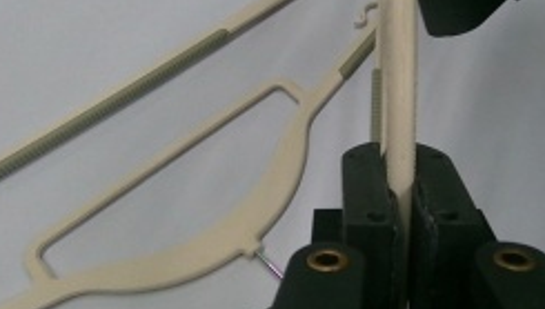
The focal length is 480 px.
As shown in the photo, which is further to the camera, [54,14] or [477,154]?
[54,14]

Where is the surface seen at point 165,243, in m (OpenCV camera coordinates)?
(-0.048, 0.041, 0.229)

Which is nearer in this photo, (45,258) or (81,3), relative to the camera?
(45,258)

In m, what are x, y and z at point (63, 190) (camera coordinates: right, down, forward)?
(-0.101, 0.017, 0.252)

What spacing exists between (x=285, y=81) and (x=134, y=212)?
10.5 cm

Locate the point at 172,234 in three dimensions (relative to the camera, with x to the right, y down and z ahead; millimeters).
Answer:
(-45, 37, 231)

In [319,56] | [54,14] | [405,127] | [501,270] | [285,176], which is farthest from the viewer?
[54,14]

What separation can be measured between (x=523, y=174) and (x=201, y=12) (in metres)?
0.217

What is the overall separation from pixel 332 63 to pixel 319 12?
45 mm

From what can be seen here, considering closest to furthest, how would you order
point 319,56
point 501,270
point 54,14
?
point 501,270
point 319,56
point 54,14

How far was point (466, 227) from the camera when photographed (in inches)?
2.92

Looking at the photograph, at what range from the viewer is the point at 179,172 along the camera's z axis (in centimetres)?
25.0

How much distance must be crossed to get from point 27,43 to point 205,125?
0.136 m

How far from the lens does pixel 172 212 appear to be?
0.238 meters

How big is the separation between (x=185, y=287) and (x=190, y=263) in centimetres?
1.0

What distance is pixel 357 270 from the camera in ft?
0.226

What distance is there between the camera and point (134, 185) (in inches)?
9.73

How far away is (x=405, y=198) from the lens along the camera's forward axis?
90 millimetres

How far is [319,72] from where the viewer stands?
0.912 feet

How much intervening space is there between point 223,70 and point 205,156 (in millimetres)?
60

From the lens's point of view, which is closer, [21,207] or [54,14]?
[21,207]

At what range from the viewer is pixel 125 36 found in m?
0.310

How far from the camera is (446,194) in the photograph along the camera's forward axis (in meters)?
0.084
